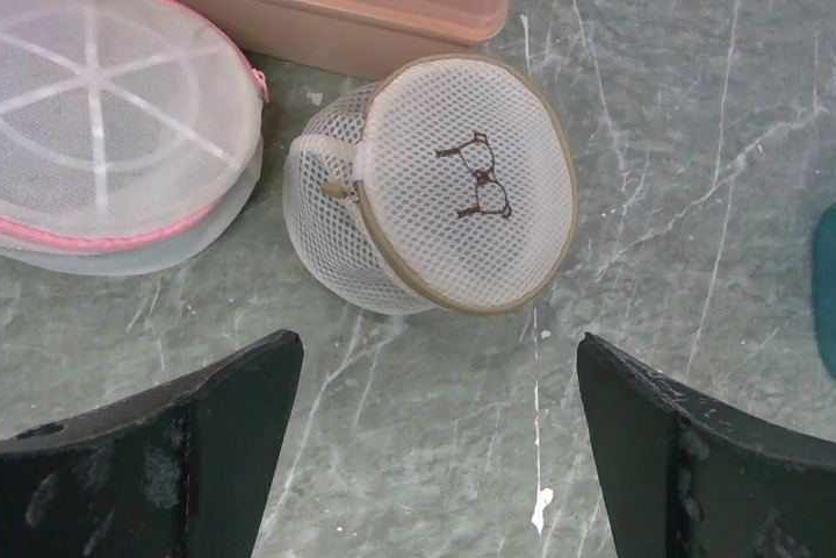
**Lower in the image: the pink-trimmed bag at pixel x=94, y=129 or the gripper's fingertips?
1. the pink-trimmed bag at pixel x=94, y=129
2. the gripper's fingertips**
2. the gripper's fingertips

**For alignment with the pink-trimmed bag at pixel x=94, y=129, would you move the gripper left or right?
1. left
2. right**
1. left

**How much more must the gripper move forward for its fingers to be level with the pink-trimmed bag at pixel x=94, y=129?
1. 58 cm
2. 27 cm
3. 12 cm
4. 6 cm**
3. 12 cm

